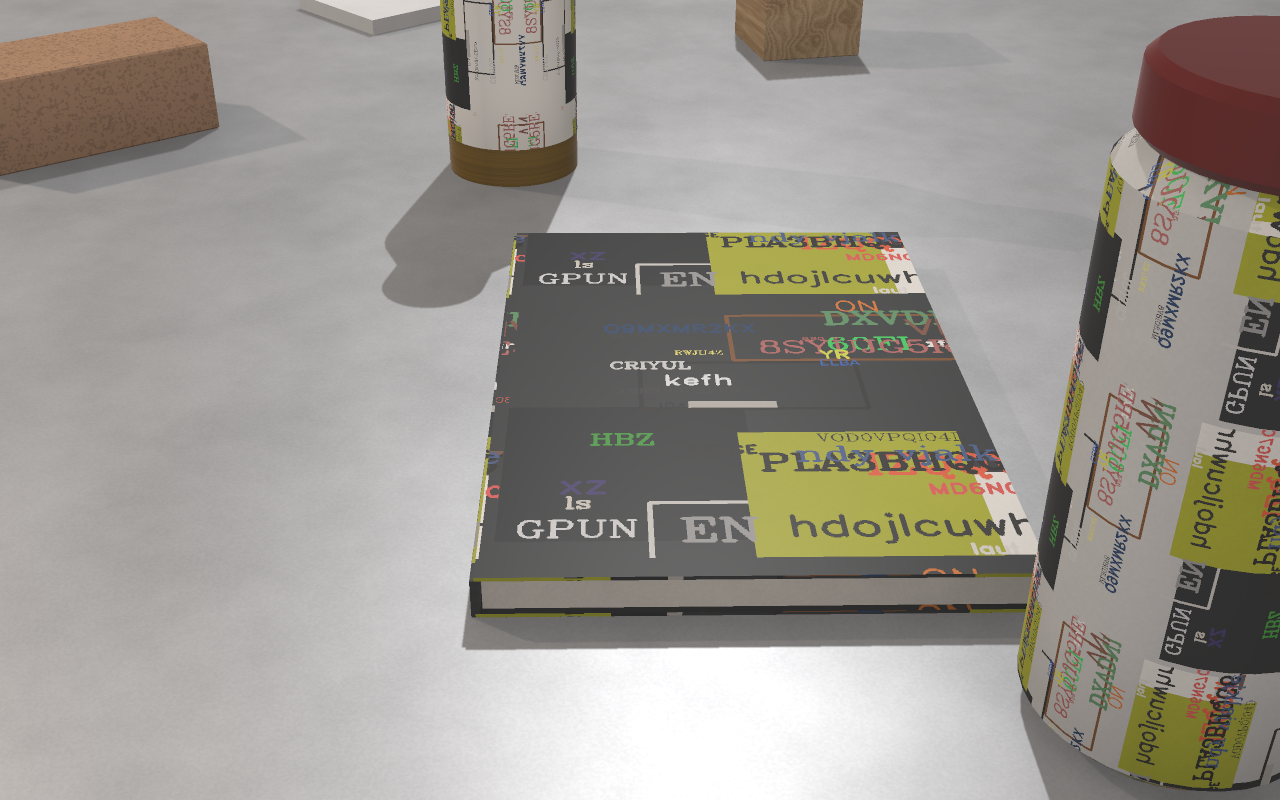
- So which is further, the spot at pixel (709, 239) or the book at (736, 436)?
- The spot at pixel (709, 239)
- How far off is the spot at pixel (369, 5) from whoever took this picture? Report lengths in cm. No need to be exact.
- Roughly 75 cm
- So how far is the book at (736, 436) from the spot at pixel (749, 28)? Report lengths in cm. No need to be exact.
- Roughly 40 cm
